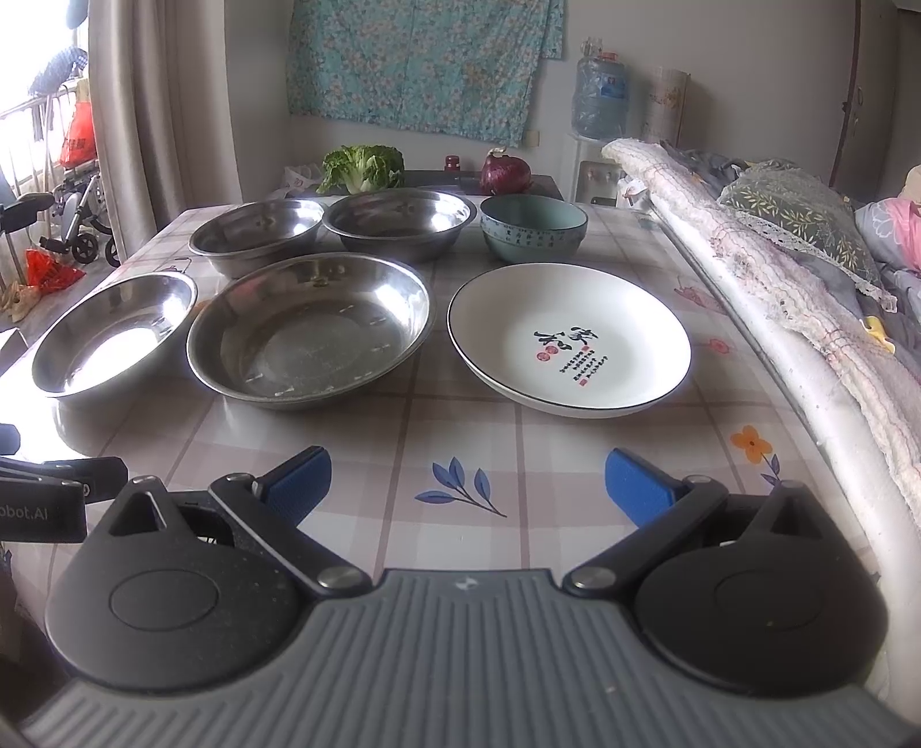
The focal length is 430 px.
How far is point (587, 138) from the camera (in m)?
1.79
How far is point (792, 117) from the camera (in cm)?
162.7
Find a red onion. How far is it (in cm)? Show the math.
Position in the image: (506, 171)
Opposite edges: (480, 172), (531, 172)
Size in the image = 531 - 480 = 51 px
True size: about 9.3 cm
Depth = focal length * true size / size in the image = 430 * 9.3 / 51 = 78.4 cm
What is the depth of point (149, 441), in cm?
24.1
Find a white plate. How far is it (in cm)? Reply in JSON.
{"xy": [570, 339], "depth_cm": 33.8}
